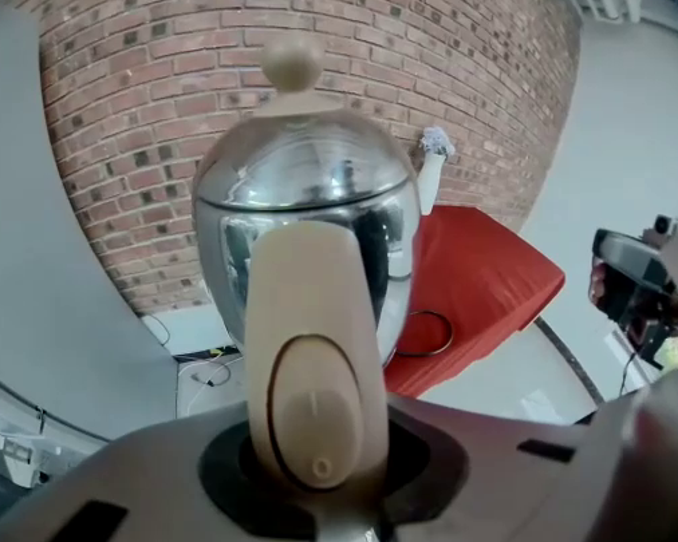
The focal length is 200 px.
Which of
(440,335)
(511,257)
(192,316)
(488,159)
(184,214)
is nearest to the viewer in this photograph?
(440,335)

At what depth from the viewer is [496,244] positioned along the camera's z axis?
690 mm

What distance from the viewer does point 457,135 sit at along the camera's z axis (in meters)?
0.74

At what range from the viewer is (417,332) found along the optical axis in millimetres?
335

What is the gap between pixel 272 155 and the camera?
70mm

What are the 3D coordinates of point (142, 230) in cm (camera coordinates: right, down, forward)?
(-64.0, -14.6, 49.3)

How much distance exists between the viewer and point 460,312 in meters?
0.38

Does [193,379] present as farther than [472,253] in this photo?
Yes

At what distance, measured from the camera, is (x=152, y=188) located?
44.2 cm

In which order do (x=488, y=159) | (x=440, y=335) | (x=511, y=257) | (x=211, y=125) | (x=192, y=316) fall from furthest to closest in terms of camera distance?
(x=488, y=159) → (x=192, y=316) → (x=511, y=257) → (x=211, y=125) → (x=440, y=335)

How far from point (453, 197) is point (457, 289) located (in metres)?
0.73

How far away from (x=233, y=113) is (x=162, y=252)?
1.687ft

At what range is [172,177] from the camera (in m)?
0.46

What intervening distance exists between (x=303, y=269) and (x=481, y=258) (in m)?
0.69

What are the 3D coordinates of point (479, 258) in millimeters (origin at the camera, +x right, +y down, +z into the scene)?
(438, -43, 572)

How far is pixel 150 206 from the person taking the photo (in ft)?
1.54

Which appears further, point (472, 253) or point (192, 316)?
point (192, 316)

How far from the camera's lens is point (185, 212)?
535 millimetres

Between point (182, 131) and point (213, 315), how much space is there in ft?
2.40

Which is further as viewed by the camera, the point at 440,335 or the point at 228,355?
the point at 228,355

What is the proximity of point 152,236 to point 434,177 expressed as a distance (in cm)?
103.2

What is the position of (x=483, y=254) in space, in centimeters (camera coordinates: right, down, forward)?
(47.5, -5.9, 59.8)

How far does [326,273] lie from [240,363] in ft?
3.62
